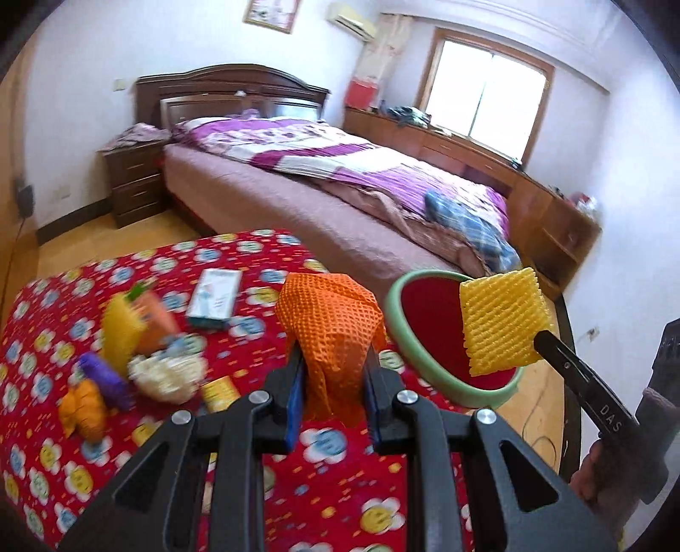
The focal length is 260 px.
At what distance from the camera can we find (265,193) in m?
0.904

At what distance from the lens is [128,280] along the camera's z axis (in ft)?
0.945

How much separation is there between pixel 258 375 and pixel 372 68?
11.918 ft

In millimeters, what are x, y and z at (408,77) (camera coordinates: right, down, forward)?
(934, -2666, 2561)

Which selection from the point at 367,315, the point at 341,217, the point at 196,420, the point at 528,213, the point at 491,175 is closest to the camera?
the point at 196,420

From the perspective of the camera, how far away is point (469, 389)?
9.91 inches

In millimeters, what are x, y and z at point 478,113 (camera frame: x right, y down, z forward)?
(1753, -2081, 2392)

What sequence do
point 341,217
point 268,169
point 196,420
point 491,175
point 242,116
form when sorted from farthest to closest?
point 491,175
point 242,116
point 268,169
point 341,217
point 196,420

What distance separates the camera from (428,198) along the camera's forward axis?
2.427ft

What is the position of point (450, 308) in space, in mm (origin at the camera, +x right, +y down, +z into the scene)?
(208, 51, 448)

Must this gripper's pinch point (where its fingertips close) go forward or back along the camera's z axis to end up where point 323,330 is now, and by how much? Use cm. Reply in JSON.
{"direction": "back", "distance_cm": 3.1}

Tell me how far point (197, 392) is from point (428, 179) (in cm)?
153.3

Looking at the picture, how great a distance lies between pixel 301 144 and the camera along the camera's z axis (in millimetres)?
1484

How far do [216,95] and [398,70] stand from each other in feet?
8.102

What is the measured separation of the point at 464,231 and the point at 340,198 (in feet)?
1.539

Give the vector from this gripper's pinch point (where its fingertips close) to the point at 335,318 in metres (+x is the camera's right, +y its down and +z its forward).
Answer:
(0.000, -0.020, -0.026)

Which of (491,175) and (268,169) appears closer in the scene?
(268,169)

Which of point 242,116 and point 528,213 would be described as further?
point 528,213

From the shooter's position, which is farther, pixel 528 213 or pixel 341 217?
pixel 528 213

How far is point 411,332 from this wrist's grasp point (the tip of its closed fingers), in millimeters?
187

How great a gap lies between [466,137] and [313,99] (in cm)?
191.0

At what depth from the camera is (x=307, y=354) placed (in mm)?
94

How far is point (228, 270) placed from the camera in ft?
1.168

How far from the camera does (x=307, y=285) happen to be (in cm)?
12.4

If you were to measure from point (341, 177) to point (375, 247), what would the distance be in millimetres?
368

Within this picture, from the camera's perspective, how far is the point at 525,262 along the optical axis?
202.0cm

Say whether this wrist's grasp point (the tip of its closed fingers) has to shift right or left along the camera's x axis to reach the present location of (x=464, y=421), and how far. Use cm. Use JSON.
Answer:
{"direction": "right", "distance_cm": 3.9}
